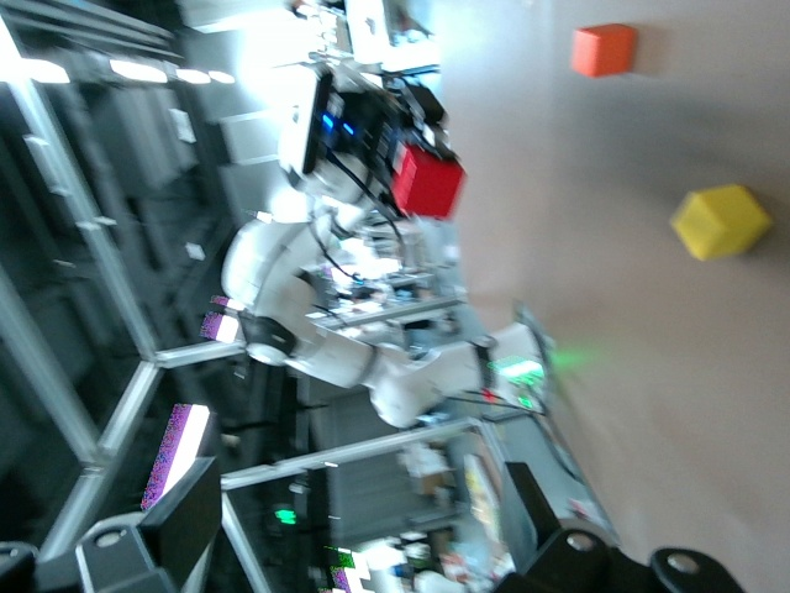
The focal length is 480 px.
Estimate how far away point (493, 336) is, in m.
1.164
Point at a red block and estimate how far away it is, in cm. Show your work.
Pixel: (426, 184)
Endpoints: (395, 173), (457, 197)
Size in the image = sqrt((457 - 395)**2 + (197 - 173)**2) = 66 px
True size ~ 6.0 cm
Distance from the camera = focal length * true size / size in the image = 480 * 6.0 / 66 = 43.6 cm
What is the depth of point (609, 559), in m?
0.100
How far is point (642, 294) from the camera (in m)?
0.664
